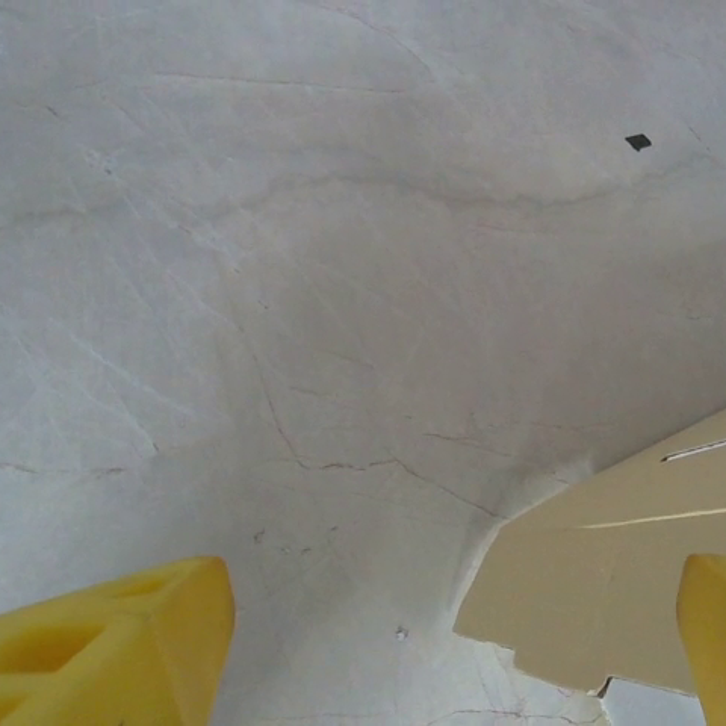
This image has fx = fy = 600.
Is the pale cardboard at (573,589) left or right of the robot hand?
That's right.
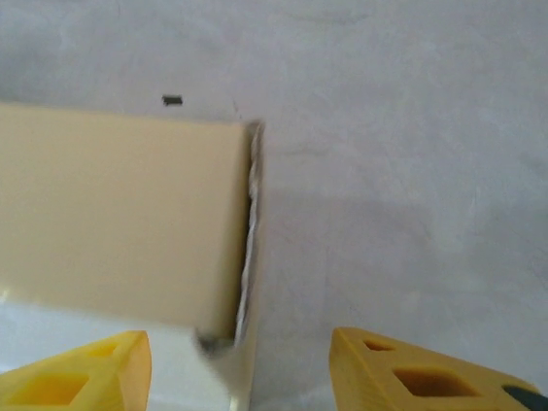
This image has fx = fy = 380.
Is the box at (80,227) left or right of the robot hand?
That's left.
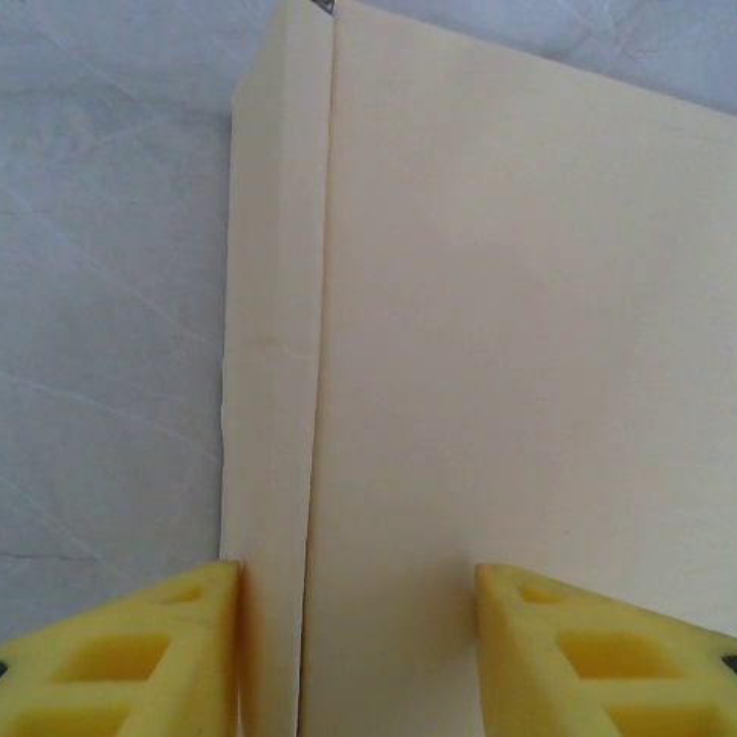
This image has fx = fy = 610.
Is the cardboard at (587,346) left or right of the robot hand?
That's right.
